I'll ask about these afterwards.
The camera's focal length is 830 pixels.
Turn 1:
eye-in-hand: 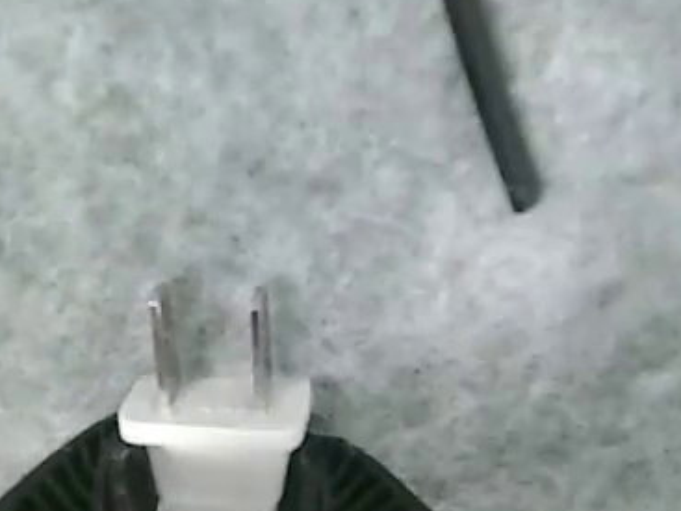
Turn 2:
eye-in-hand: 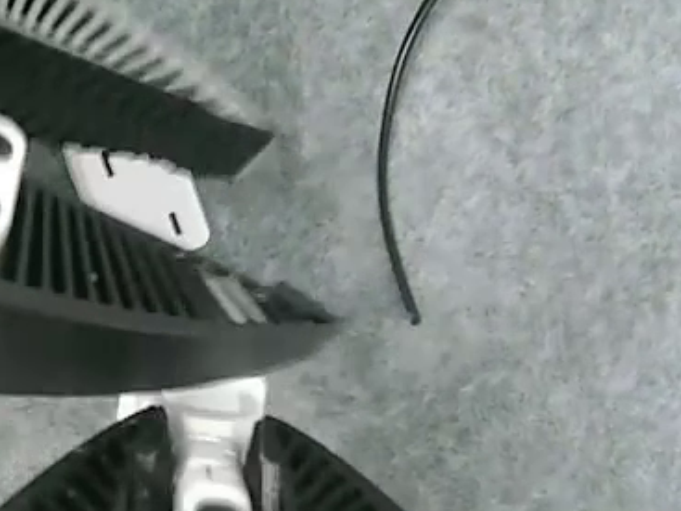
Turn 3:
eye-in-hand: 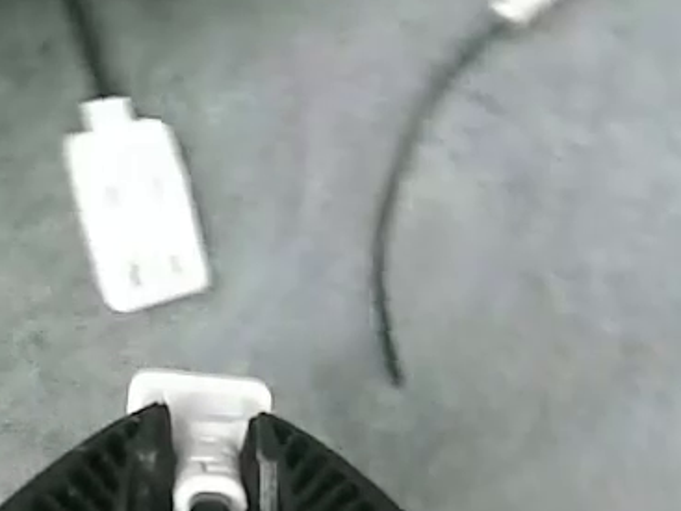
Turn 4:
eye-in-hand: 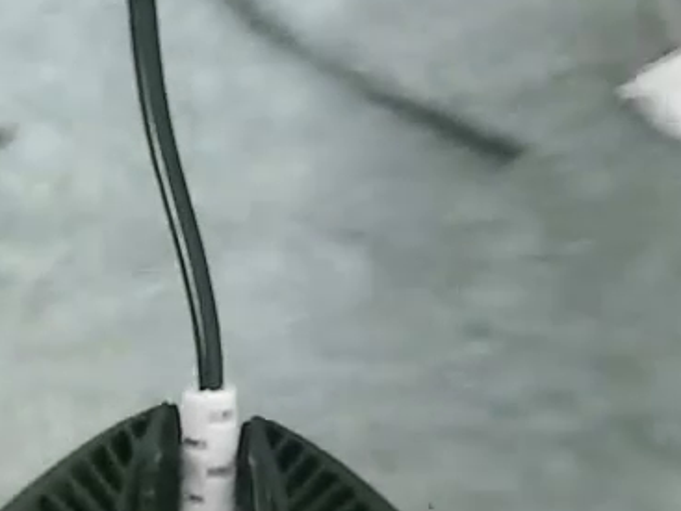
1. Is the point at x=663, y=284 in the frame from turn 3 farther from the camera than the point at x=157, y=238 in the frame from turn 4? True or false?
true
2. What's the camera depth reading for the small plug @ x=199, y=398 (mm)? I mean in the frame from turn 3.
142
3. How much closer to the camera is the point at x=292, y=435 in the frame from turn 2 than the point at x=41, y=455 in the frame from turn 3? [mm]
119
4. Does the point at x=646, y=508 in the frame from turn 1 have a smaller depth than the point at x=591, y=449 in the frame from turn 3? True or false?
true
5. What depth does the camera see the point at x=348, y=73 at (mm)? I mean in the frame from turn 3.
265
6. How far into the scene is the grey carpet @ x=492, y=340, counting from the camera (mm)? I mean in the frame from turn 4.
222
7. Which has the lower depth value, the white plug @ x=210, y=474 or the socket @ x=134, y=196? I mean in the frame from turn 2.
white plug
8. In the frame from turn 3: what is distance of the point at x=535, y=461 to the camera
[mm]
306
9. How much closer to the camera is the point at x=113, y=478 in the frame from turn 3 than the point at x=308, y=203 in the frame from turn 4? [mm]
109
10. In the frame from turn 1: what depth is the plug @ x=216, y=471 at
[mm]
117
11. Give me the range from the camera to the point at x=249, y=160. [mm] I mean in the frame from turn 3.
258
